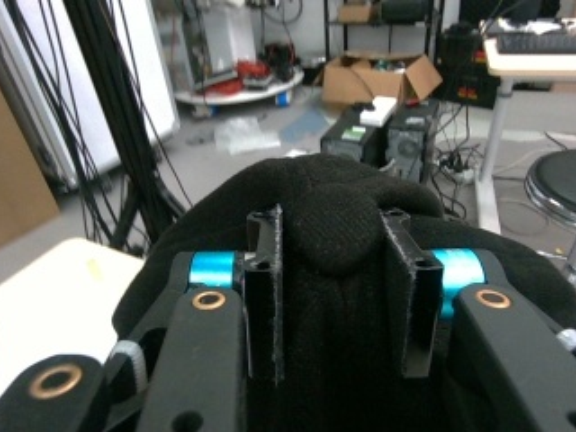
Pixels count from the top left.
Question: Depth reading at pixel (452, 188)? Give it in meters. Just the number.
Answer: 1.72

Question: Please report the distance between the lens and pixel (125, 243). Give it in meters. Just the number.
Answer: 1.30

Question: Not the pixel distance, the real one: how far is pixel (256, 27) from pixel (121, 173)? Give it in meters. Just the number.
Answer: 1.70

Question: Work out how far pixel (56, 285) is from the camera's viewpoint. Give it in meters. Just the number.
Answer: 0.47

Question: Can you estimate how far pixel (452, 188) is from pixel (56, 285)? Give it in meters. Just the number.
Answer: 1.62

